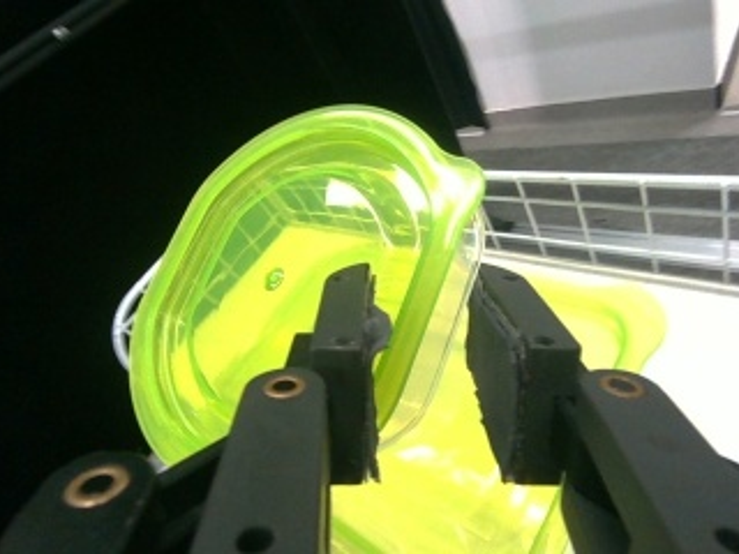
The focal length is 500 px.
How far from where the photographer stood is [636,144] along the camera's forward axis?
1485 mm

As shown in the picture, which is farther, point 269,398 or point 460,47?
point 460,47

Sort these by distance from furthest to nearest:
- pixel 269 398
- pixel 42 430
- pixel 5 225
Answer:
pixel 42 430 > pixel 5 225 > pixel 269 398

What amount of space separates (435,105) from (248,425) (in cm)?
133.5

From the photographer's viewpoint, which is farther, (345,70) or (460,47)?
(460,47)

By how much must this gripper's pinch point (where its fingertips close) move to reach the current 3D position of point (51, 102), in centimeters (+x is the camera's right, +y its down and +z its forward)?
(-61.5, -33.9, 84.7)

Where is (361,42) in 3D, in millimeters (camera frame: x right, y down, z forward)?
(-20, -588, 1255)

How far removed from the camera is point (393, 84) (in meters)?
1.303

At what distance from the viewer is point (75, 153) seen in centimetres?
100.5

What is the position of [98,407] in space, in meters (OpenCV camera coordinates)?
(-0.617, 0.297, 1.147)

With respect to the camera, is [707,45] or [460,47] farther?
[460,47]

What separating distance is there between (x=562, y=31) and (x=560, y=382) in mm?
1712

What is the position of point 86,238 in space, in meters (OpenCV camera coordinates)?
(-0.592, -0.080, 1.057)

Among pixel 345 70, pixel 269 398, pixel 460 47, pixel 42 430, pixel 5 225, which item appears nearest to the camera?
pixel 269 398

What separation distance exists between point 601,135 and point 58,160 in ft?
4.879

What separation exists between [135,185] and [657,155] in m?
1.384

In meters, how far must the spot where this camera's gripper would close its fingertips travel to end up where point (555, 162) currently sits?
1.625

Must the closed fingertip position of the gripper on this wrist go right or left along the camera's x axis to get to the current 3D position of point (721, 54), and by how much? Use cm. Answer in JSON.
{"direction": "right", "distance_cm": 98.8}

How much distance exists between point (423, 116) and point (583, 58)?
60.8 cm

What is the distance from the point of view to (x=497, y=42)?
1.617 metres

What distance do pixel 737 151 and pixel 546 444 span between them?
1.592 m

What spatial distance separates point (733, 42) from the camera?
145.1 centimetres

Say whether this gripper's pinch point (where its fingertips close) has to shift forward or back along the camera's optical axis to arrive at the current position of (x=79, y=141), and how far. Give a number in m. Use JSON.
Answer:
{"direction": "forward", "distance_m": 0.894}

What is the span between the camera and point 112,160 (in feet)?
3.454

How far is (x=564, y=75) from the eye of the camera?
159.7 cm

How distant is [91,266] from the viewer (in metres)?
1.076

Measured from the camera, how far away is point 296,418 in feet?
0.214
